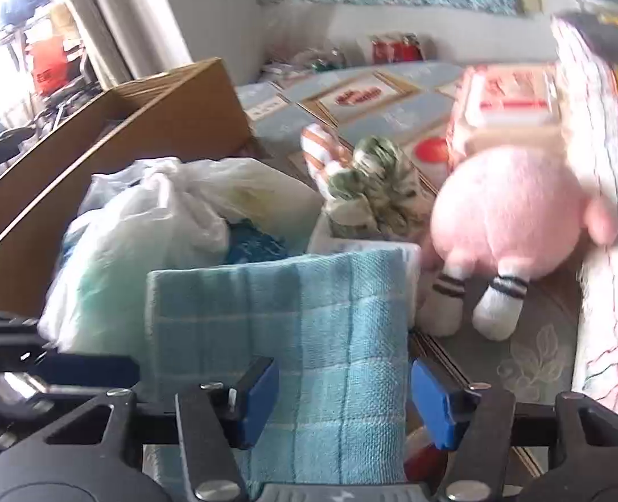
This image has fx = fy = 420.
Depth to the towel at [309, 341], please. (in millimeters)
The towel at [309, 341] sits about 194 mm away.

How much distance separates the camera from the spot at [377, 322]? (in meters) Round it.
The spot at [377, 322] sits about 0.19 m away.

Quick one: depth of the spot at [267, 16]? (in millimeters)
About 1995 mm.

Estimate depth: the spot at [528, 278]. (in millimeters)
It's roughly 226 mm from the lens.

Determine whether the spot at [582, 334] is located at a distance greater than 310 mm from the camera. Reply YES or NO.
NO.

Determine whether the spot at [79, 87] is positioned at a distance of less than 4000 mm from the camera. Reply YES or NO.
YES.

